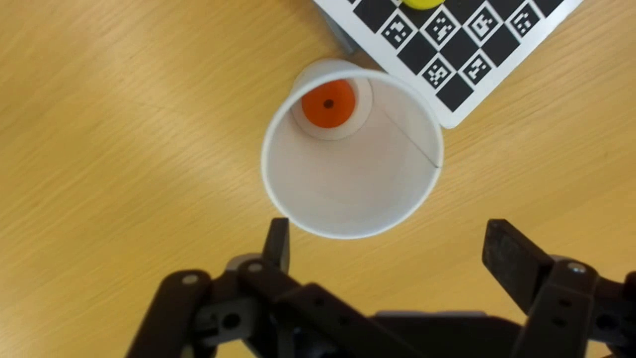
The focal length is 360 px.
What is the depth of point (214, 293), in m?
0.109
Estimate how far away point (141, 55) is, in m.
0.246
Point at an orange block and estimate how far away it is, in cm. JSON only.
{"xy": [319, 110], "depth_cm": 26.6}
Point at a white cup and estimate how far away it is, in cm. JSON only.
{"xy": [353, 194], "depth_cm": 22.0}
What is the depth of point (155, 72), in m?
0.252
